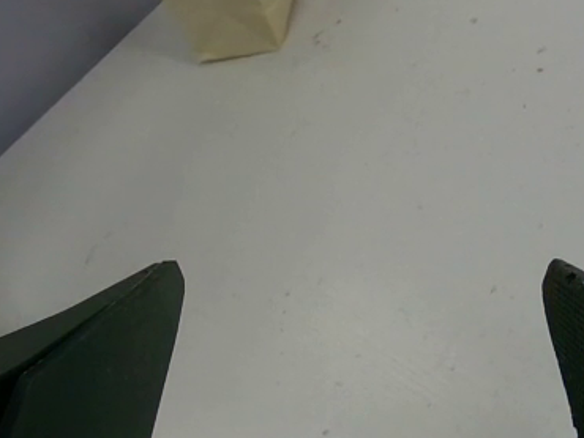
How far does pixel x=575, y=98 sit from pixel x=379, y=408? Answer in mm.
roughly 318 millimeters
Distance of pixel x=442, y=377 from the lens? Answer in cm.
43.8 centimeters.
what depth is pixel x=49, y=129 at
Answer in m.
It's 0.816 meters away.
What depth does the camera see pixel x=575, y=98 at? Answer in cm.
Somewhere near 52.4 centimeters.
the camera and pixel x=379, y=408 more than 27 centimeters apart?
Yes.
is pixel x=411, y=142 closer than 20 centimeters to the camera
No.
